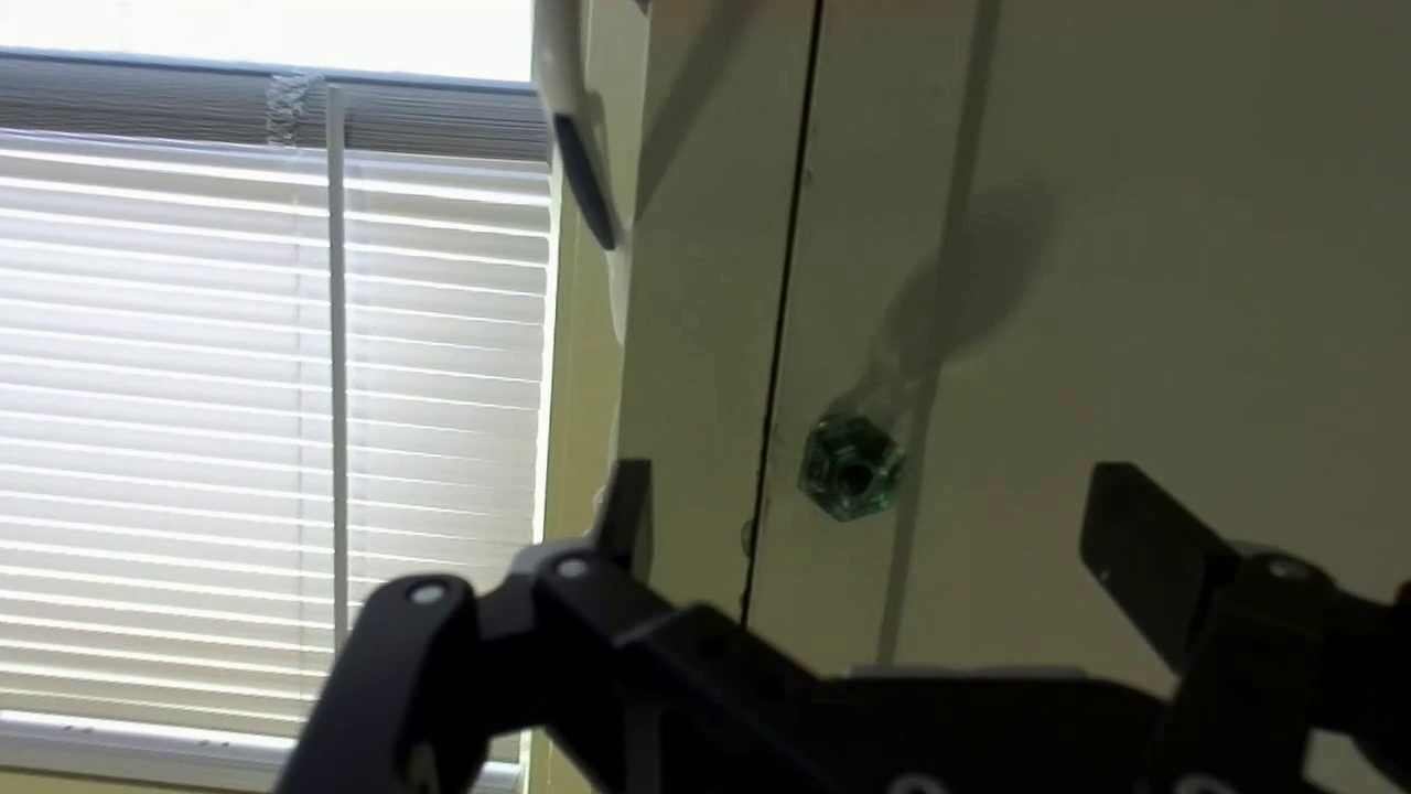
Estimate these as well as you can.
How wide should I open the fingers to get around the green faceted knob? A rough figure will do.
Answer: 1in
